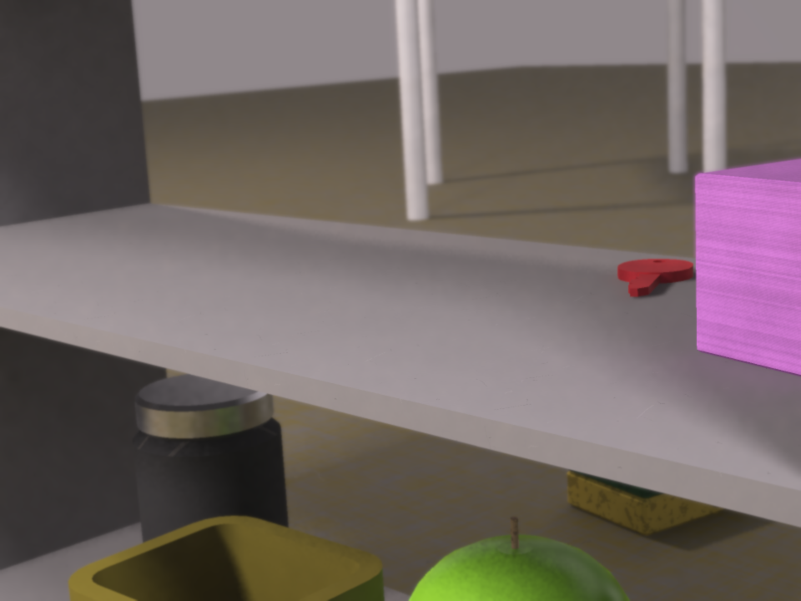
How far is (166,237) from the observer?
22.16 inches

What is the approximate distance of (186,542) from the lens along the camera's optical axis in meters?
0.502

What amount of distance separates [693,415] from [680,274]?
0.141 m

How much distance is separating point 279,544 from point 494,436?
230 mm

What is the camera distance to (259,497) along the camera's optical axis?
21.81 inches

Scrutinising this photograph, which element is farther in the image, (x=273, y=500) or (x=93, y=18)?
(x=93, y=18)

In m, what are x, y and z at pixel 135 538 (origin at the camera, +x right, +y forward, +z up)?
(-0.132, 0.675, -0.119)

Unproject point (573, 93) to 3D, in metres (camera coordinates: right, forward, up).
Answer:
(0.538, 4.192, 0.642)

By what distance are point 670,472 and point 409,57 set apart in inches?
58.48

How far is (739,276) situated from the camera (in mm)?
313

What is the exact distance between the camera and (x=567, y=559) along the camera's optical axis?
0.436 meters

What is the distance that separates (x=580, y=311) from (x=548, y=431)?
0.365ft

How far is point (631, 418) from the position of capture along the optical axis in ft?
0.915

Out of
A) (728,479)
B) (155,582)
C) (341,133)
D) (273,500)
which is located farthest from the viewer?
(341,133)

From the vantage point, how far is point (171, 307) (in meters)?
0.418

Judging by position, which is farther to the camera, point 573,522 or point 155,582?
point 573,522

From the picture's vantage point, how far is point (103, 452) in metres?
0.677

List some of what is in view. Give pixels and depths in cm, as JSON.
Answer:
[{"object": "key", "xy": [652, 274], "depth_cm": 41.3}]
